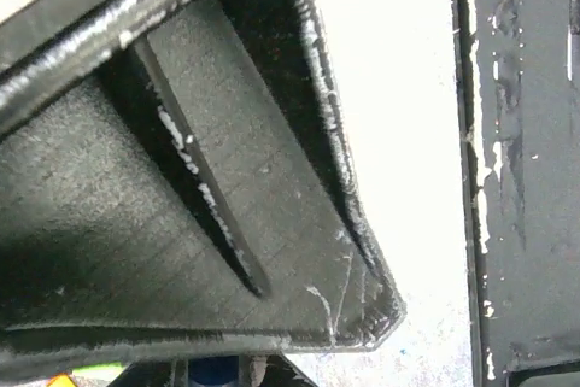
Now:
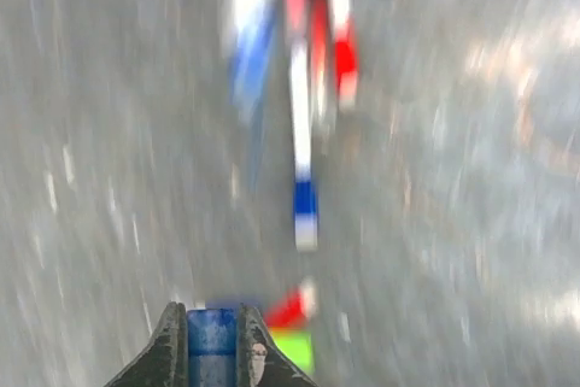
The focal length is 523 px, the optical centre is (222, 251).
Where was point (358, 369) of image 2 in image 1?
hidden
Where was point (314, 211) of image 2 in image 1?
hidden
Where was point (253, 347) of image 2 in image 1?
on the gripper
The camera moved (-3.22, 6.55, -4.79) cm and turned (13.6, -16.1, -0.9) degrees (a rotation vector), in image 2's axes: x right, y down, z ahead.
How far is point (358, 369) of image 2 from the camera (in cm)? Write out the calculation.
Match in image 1: hidden, so can't triangulate
Depth by eye ≈ 30.6 cm
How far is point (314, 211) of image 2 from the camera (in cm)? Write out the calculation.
Match in image 1: hidden, so can't triangulate
Depth by eye ≈ 30.5 cm
